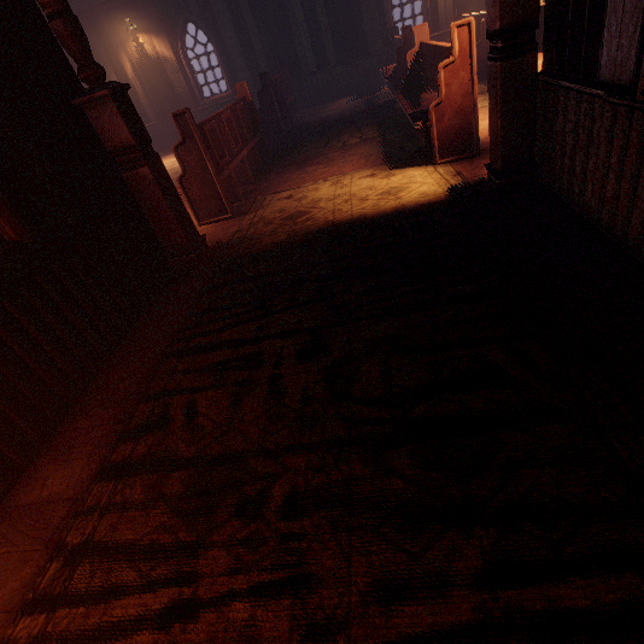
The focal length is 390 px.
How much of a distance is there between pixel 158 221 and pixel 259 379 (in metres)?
2.36

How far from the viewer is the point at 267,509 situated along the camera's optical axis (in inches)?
65.4

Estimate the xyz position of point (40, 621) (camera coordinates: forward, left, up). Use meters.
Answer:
(1.57, 1.11, -1.18)

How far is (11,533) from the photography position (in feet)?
6.55

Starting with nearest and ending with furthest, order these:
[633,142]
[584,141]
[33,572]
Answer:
1. [33,572]
2. [633,142]
3. [584,141]

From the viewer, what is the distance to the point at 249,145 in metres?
6.27

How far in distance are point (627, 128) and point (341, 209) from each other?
2.58 meters

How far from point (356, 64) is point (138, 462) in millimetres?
12599

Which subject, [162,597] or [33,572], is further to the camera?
[33,572]

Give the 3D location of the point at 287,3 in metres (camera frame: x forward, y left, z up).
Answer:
(10.64, 0.93, 8.77)

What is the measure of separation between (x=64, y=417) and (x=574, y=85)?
4142 mm

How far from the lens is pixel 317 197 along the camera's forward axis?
15.6ft

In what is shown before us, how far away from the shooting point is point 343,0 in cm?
1051

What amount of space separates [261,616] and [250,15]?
13.6 m

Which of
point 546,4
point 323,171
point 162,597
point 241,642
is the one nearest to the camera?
point 241,642

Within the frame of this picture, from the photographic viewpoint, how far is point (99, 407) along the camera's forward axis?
2.64 m

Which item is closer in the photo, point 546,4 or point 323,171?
point 546,4

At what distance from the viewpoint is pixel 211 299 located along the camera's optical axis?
3.38m

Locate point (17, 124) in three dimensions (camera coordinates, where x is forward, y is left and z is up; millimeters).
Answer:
(2768, 2115, 1374)

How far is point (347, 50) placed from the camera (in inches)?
440

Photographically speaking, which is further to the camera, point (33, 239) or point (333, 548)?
point (33, 239)

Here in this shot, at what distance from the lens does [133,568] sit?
5.35ft

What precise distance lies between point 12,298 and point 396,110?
299 inches
